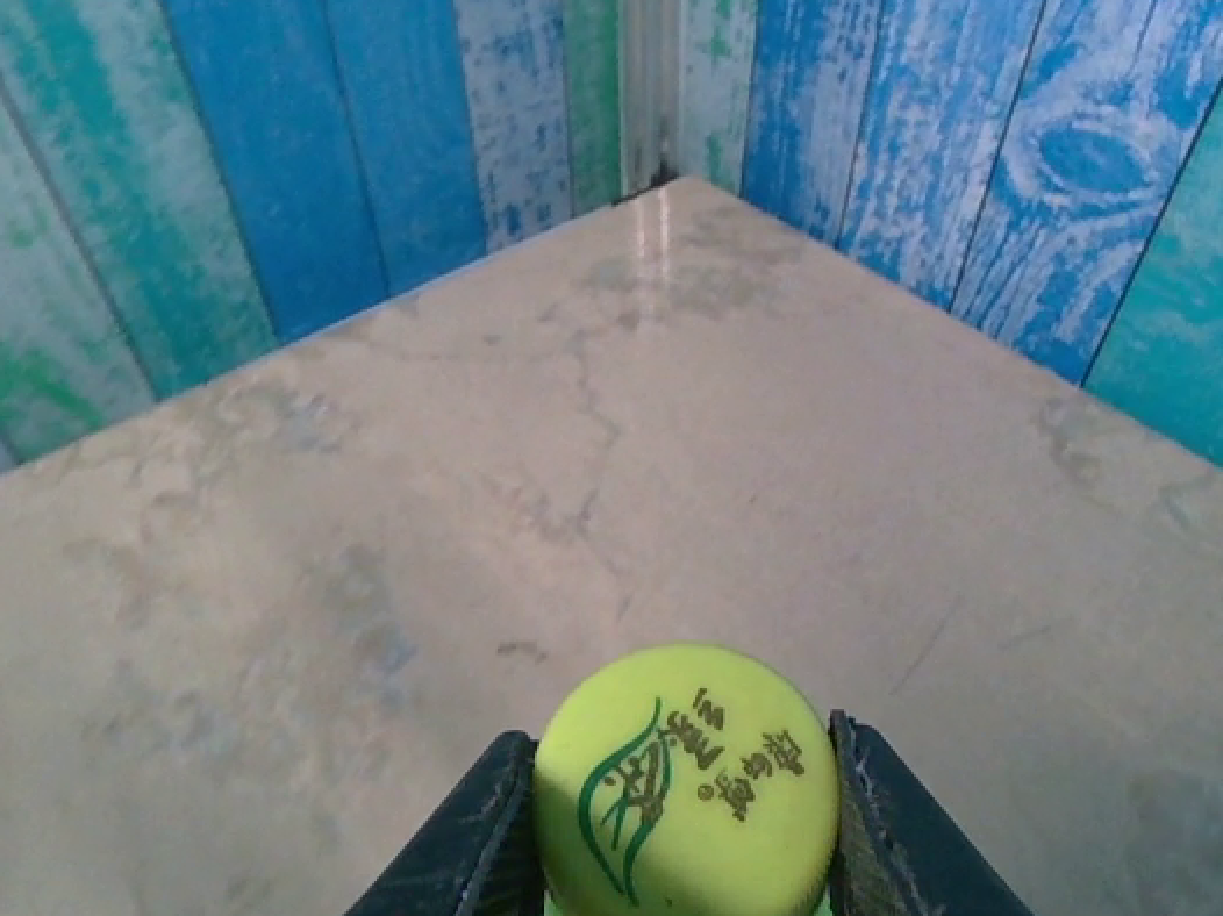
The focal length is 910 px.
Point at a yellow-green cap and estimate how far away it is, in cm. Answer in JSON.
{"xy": [687, 779], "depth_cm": 8.3}
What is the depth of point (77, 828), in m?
0.333
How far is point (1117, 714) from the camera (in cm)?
37.0
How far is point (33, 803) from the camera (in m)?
0.339
